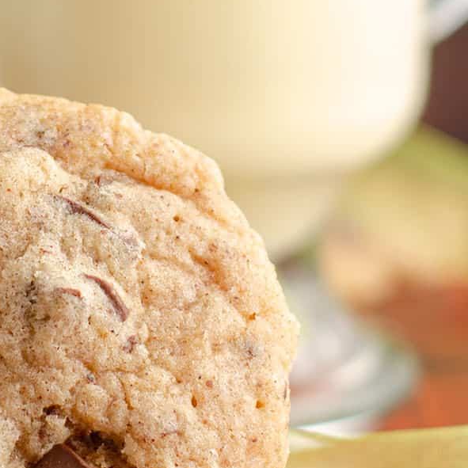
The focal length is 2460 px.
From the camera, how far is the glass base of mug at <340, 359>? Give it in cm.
41.9 cm.

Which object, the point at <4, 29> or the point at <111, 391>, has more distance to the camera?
The point at <4, 29>.

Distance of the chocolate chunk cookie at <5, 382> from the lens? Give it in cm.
30.2 cm.

